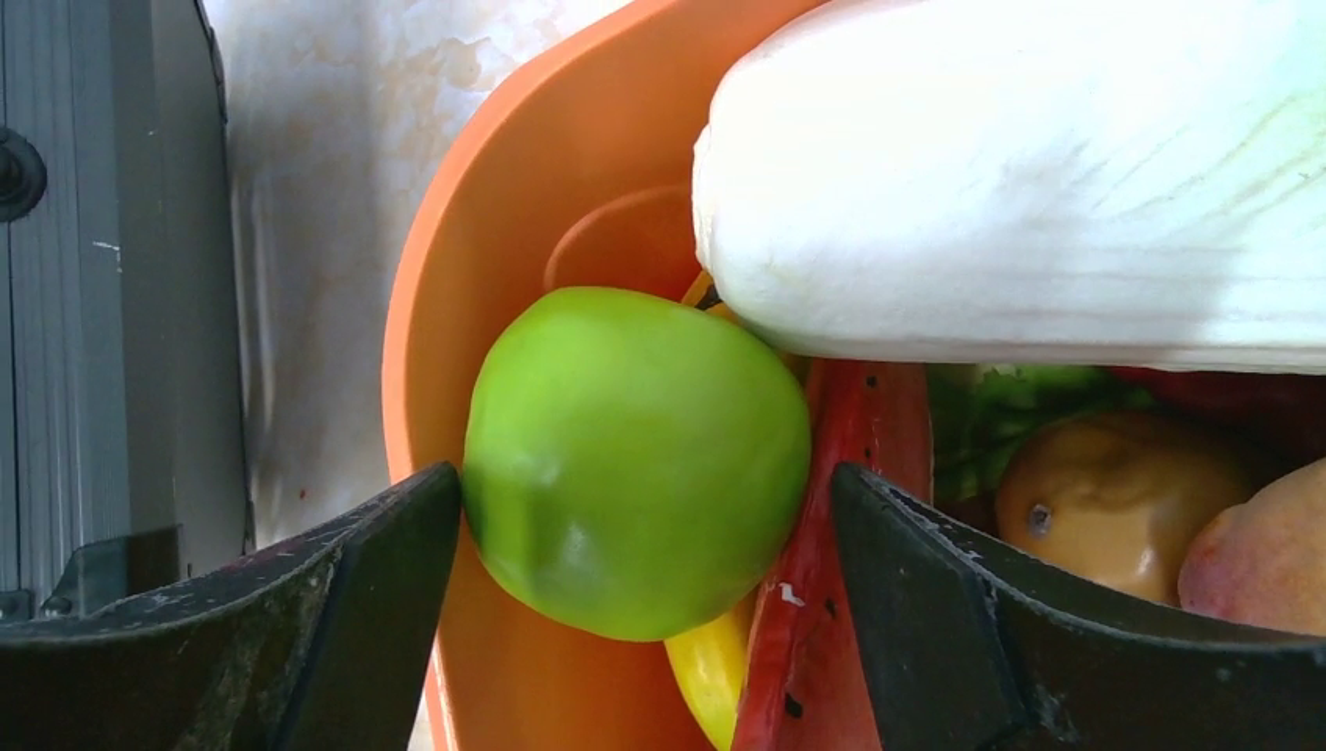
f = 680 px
Seen from the camera, the food near 637,437 lies at a depth of 4.9 inches.
The width across the food near 637,437 works out to 2.8 inches.
A straight line from the orange tub near 559,186 to the food near 637,437 would be 2.9 inches long.
